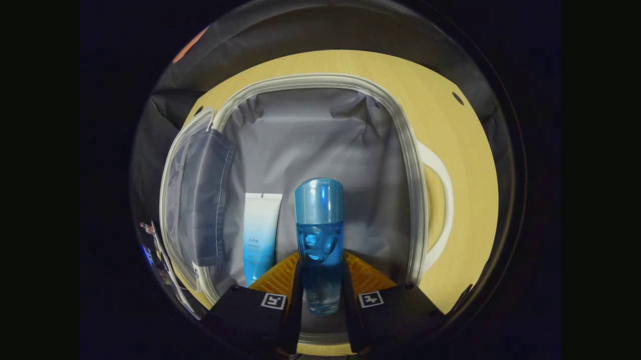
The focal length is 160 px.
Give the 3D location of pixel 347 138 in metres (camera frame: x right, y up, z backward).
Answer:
(0.038, 0.083, -0.197)

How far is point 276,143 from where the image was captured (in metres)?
0.215

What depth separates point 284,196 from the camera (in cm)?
20.0

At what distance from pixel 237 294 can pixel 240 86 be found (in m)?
0.460

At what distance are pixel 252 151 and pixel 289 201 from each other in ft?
0.334

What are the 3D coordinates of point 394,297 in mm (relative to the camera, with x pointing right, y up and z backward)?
(41, -62, -64)

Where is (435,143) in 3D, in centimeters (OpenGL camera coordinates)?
(18.6, 9.2, -19.9)

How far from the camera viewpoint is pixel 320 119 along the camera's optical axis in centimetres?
20.8

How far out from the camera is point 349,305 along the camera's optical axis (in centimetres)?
7.1

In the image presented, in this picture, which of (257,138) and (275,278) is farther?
(257,138)

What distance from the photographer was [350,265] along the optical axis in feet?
0.381

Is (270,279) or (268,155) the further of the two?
(268,155)

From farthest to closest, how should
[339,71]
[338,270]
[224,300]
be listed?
[339,71] → [338,270] → [224,300]

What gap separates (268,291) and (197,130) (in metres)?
0.369

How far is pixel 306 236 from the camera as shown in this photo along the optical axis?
0.119 m

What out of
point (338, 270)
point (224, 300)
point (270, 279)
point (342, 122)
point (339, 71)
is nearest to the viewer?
point (224, 300)

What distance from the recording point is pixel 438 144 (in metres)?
0.198

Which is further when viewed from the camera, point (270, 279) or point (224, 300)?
point (270, 279)

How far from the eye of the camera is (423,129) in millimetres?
207

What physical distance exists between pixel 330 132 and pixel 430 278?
10.96 inches

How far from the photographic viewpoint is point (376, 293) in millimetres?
70

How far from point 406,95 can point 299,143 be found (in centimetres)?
23.7

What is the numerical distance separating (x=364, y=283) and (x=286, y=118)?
24.4cm
